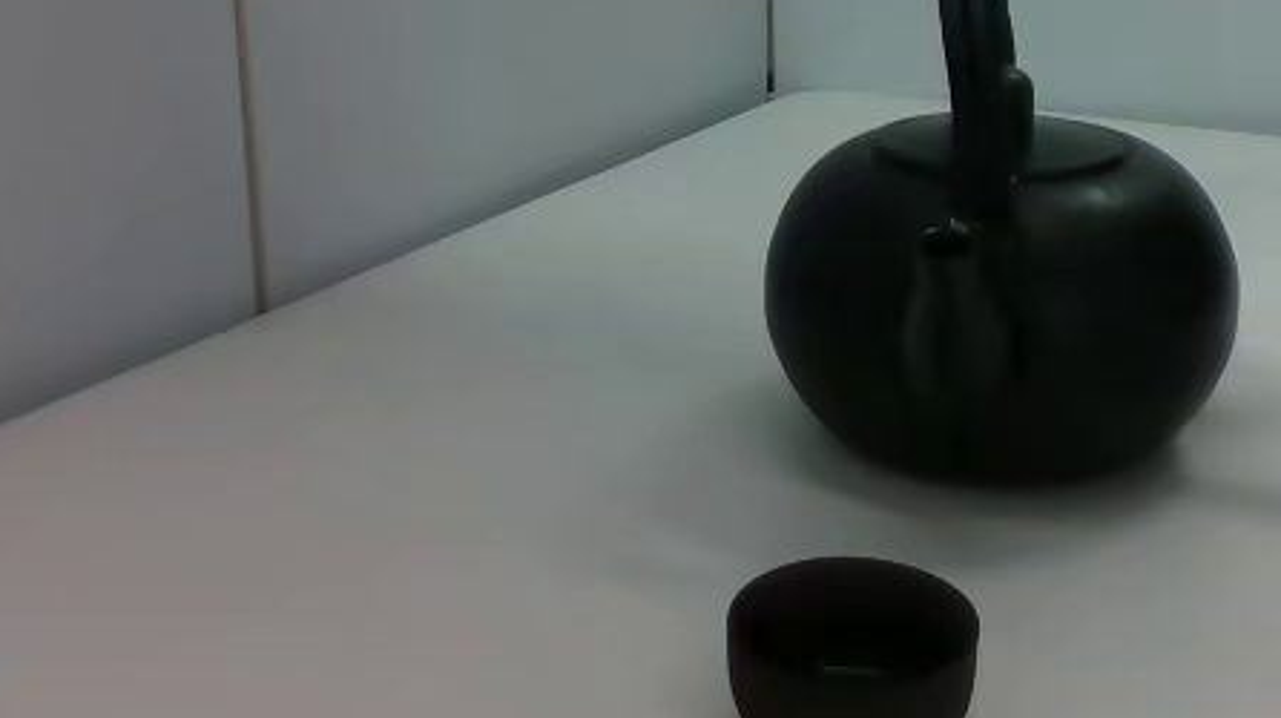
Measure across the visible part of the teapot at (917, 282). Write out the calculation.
Actual size ~ 11.4 cm
Opposite edges: (791, 383), (1110, 129)
Apparent size = sqrt((1110 - 791)**2 + (383 - 129)**2) = 408 px
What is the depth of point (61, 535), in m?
0.461
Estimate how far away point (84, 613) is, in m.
0.421
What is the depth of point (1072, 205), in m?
0.452
